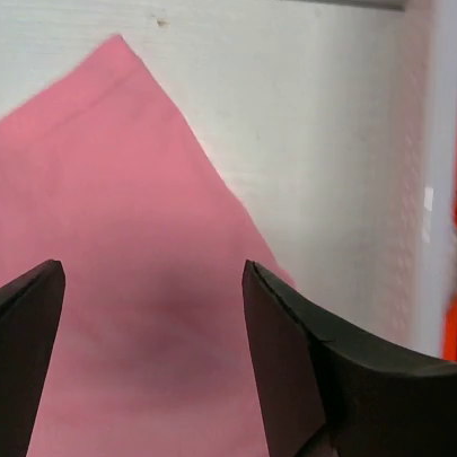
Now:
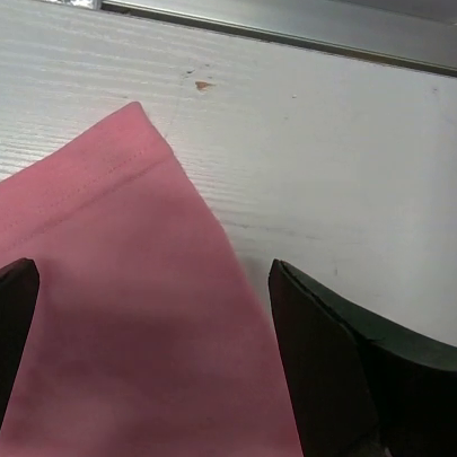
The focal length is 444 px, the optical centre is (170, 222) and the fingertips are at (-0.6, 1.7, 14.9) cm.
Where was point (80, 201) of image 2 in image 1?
[89, 100]
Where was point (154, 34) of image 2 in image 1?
out of view
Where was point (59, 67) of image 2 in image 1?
[69, 18]
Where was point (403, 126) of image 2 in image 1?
[297, 40]
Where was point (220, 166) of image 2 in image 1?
[176, 74]
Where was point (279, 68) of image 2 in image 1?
[211, 7]
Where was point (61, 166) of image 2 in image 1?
[75, 79]
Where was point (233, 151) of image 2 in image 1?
[184, 64]
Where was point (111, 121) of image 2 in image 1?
[104, 48]
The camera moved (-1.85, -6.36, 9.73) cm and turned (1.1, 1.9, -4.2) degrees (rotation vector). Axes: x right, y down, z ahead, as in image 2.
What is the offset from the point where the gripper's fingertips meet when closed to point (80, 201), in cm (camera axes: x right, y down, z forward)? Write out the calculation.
Same point in image 1: (89, 100)
Lens distortion: small
Without the rotation = (89, 100) rotated by (-1.1, -1.9, 4.2) degrees = (83, 102)
Shift in y = 102 - 201 = -99 px
Pixels from centre = 102 - 222 = -120 px
Depth = (focal length * move down - pixels from centre * move ahead) / shift = (444 * (-6.36) - (-120) * 9.73) / (-99) = (-2823.84 - (-1167.6)) / (-99) = -1656.24 / (-99) = 16.7 cm
Right of the camera = (x - centre x) * depth / focal length = (80 - 170) * 16.7 / 444 = -3.4 cm
Down from the camera = (y - centre y) * depth / focal length = (201 - 222) * 16.7 / 444 = -0.8 cm
From the fingertips = (right, down, depth) - fingertips = (-3.4, -0.8, 16.7) - (-0.6, 1.7, 14.9) = (-2.8, -2.5, 1.8) cm
Between the fingers? no
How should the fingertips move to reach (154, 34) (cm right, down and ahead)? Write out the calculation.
Same point in image 1: out of view, so can't triangulate
Depth ≈ 17.3 cm
Right of the camera = (x - centre x) * depth / focal length = (154 - 170) * 17.3 / 444 = -0.6 cm
Down from the camera = (y - centre y) * depth / focal length = (34 - 222) * 17.3 / 444 = -7.3 cm
From the fingertips = (right, down, depth) - fingertips = (-0.6, -7.3, 17.3) - (-0.6, 1.7, 14.9) = (0.0, -9.0, 2.4) cm
Between the fingers? no
